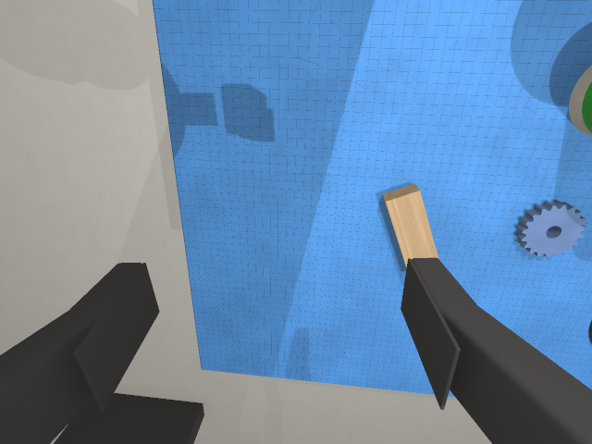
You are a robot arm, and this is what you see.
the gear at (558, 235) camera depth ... 11.3 inches.
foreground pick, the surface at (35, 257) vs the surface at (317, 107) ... The surface at (317, 107).
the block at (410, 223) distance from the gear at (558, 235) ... 5.2 inches.
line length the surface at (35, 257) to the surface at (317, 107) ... 62.9 inches.
